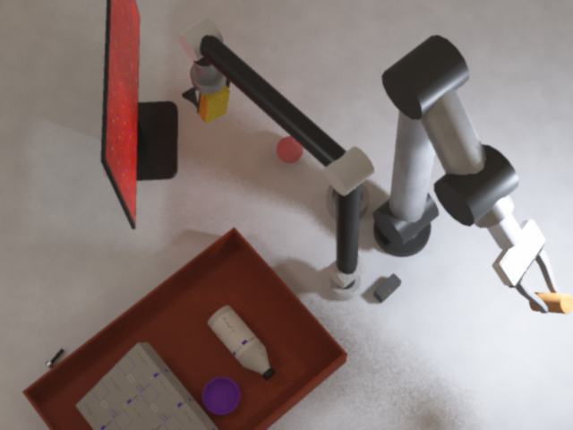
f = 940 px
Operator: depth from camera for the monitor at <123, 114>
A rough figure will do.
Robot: 2.1 m.
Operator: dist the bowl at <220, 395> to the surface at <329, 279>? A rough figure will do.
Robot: 0.4 m.
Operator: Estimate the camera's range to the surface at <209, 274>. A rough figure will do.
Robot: 2.2 m.
